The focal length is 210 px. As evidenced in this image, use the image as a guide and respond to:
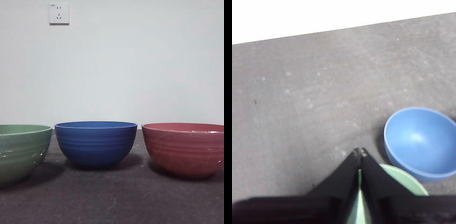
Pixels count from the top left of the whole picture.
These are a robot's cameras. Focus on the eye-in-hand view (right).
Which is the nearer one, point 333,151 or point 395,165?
point 395,165

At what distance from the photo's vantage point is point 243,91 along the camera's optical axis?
562mm

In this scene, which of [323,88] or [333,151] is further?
[323,88]

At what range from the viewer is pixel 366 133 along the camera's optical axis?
18.54 inches

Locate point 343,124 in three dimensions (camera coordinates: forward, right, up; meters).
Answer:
(0.489, -0.002, -0.029)

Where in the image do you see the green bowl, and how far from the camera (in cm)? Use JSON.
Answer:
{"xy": [405, 179], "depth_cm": 32.3}

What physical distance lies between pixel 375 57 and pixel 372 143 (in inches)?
13.17

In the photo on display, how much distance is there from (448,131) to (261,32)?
2.055ft

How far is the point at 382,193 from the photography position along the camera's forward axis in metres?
0.078

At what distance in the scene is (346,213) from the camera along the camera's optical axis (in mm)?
83

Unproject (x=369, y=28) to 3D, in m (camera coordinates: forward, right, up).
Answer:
(0.807, 0.097, 0.318)

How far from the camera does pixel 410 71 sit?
628 mm

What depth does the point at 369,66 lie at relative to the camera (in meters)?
0.643

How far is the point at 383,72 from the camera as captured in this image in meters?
0.625

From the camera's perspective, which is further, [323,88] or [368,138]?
[323,88]

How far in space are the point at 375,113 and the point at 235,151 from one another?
1.016 feet

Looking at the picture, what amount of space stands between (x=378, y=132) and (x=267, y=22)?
0.501 metres

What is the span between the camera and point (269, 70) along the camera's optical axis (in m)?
0.623

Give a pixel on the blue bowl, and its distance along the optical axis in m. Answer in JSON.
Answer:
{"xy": [426, 142], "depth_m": 0.433}
